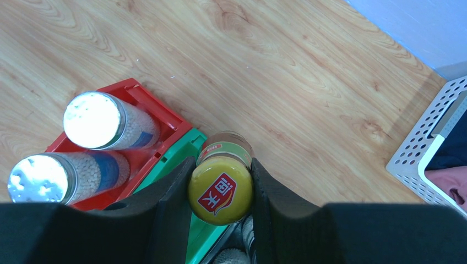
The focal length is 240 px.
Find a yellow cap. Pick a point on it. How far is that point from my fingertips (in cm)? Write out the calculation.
Where the fingertips would meet: pixel (221, 161), depth ≈ 14.9 cm
Yellow cap: pixel (221, 182), depth ≈ 11.1 cm
Forward = object depth − fingertip depth = 11.1 − 14.9 = -3.8 cm
Right of the fingertips ≈ 0.1 cm
Down from the fingertips ≈ 0.5 cm
Straight-line distance = √(forward² + right² + down²) = √((-3.8)² + 0.1² + 0.5²) = 3.8 cm
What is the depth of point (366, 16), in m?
0.410
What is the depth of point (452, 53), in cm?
36.8
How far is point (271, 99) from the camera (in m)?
0.395
